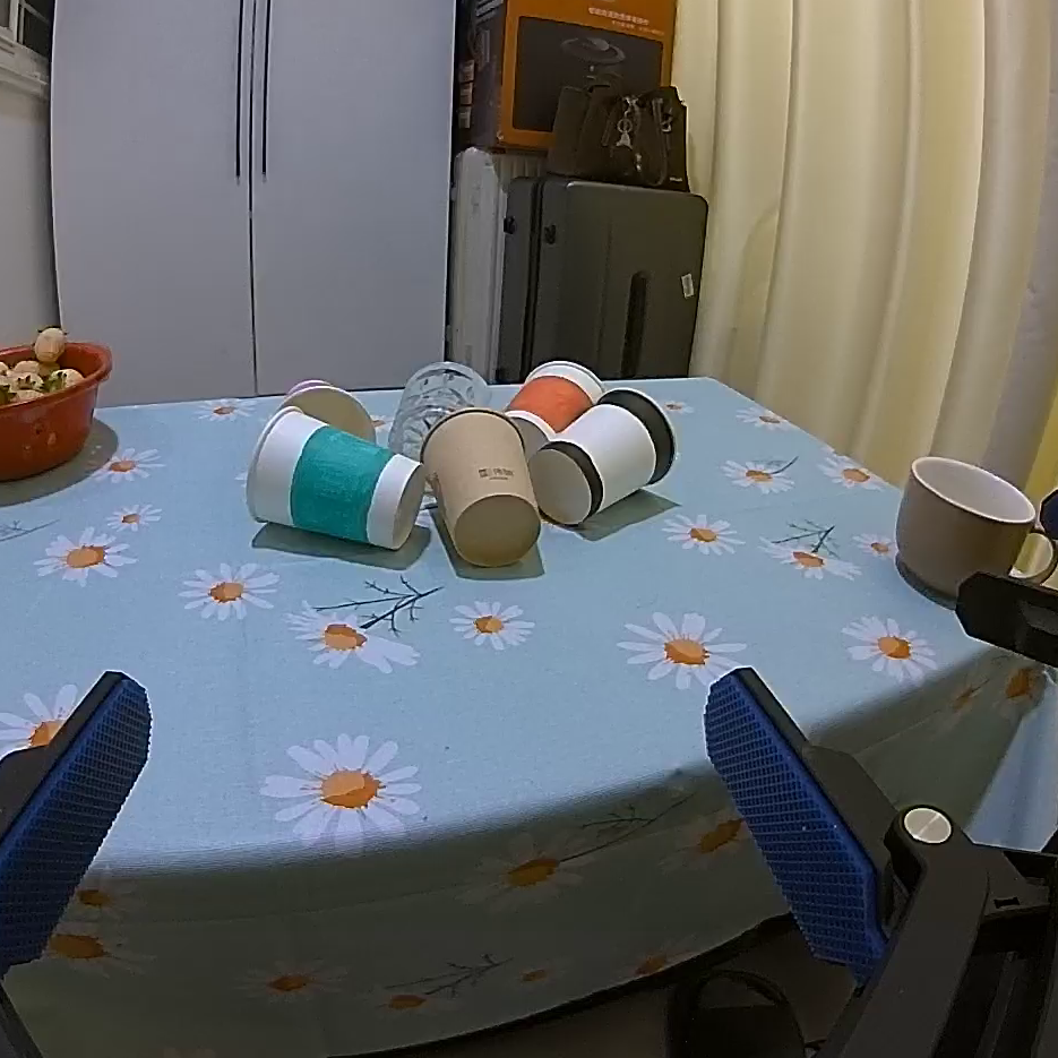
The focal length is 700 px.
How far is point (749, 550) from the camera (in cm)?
43.1
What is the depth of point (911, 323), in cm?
91.0
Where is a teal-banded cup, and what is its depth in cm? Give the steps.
Location: (312, 475)
Opposite edges: (253, 456), (418, 511)
Apparent span = sqrt((418 - 253)^2 + (511 - 456)^2) = 174 px
Actual span ≈ 10.2 cm
Depth = focal length * actual span / apparent span = 700 * 10.2 / 174 = 41.0 cm
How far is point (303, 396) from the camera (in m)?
0.462
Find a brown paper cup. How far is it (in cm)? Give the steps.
Location: (475, 459)
Opposite edges: (439, 501), (528, 474)
Apparent span = sqrt((528 - 439)^2 + (501 - 474)^2) = 93 px
Actual span ≈ 5.3 cm
Depth = focal length * actual span / apparent span = 700 * 5.3 / 93 = 39.9 cm
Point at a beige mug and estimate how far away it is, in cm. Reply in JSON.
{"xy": [966, 521], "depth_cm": 33.9}
